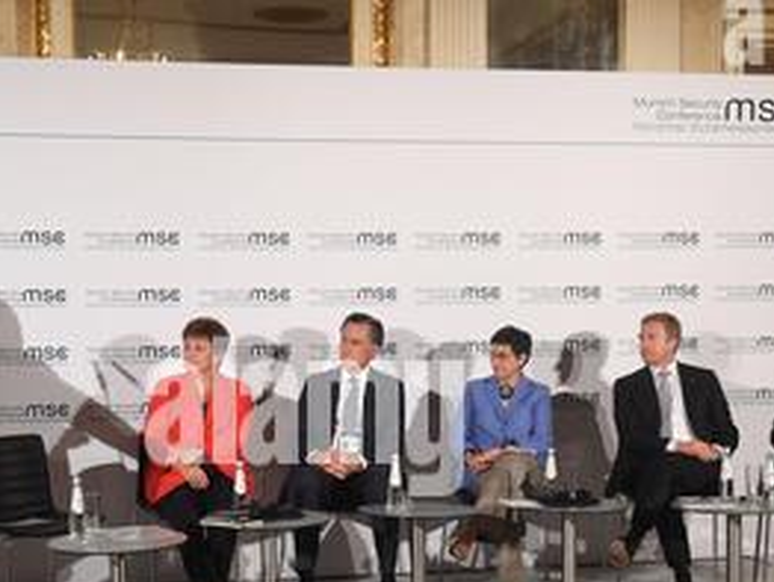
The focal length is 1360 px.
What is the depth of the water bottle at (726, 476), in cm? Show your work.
Edge pixels: (727, 451), (727, 496)
Actual size ≈ 17.0 cm
Apparent size = 496 − 451 = 45 px
Distance from the camera = focal length × actual size / apparent size = 1360 × 17.0 / 45 = 513.8 cm
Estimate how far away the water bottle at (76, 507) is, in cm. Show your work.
Edge pixels: (77, 472), (77, 534)
Actual size ≈ 21.0 cm
Apparent size = 534 − 472 = 62 px
Distance from the camera = focal length × actual size / apparent size = 1360 × 21.0 / 62 = 460.6 cm
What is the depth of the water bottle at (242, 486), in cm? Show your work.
Edge pixels: (240, 459), (241, 507)
Actual size ≈ 17.5 cm
Apparent size = √((241 − 240)² + (507 − 459)²) = 48 px
Distance from the camera = focal length × actual size / apparent size = 1360 × 17.5 / 48 = 495.8 cm
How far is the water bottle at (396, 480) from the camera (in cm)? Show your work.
Edge pixels: (397, 453), (397, 506)
Actual size ≈ 20.1 cm
Apparent size = 506 − 453 = 53 px
Distance from the camera = focal length × actual size / apparent size = 1360 × 20.1 / 53 = 515.8 cm
